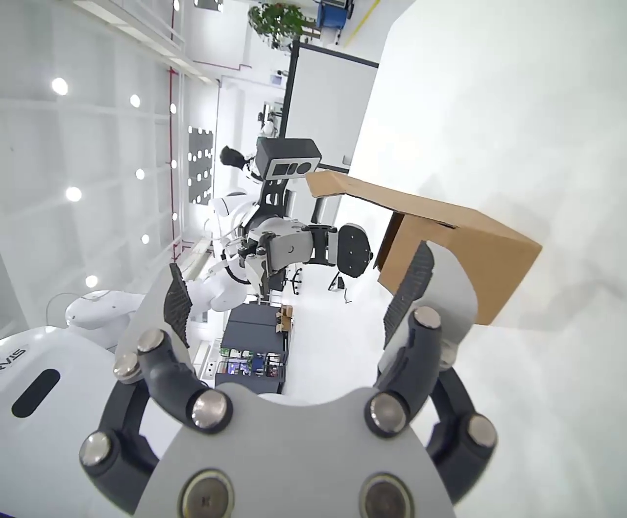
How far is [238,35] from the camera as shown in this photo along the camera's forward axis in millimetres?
4924

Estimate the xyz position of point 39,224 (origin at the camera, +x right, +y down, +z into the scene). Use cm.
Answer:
(-363.8, -41.3, 310.8)

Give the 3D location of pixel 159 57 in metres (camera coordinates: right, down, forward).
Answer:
(-2.869, -4.003, 4.546)

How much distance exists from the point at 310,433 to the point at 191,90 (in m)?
7.04

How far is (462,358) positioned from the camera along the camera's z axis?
217mm

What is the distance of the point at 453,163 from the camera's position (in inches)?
10.54

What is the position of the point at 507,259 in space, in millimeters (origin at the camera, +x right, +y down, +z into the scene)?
(154, 5, 166)

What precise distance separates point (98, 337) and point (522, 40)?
0.73 m

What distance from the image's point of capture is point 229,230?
34.6 centimetres

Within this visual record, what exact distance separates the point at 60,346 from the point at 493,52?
0.66 metres

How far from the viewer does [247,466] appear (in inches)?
1.96

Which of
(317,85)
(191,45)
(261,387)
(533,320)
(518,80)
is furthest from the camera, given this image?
(191,45)

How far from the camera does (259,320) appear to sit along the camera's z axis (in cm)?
488.6

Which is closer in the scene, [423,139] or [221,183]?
[423,139]

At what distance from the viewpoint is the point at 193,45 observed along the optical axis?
16.320ft

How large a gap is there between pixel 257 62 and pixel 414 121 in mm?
6461

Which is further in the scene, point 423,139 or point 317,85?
point 317,85

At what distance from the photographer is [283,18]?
3.53 m

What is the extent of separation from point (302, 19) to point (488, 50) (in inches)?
193.03

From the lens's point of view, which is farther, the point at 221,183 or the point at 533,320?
the point at 221,183

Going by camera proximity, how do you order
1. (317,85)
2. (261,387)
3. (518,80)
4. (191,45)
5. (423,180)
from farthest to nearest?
(191,45)
(261,387)
(317,85)
(423,180)
(518,80)

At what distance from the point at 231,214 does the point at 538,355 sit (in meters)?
0.36

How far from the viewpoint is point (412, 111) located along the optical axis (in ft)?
1.23
